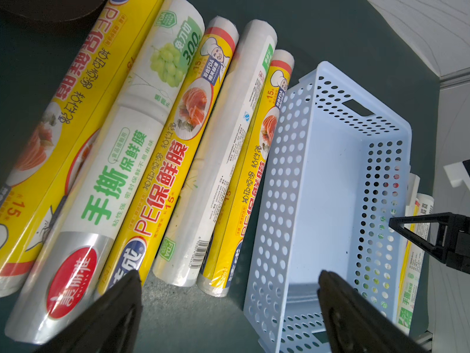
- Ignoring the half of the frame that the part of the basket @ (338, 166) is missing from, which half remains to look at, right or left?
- right
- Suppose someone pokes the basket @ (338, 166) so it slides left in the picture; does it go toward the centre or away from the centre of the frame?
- toward the centre
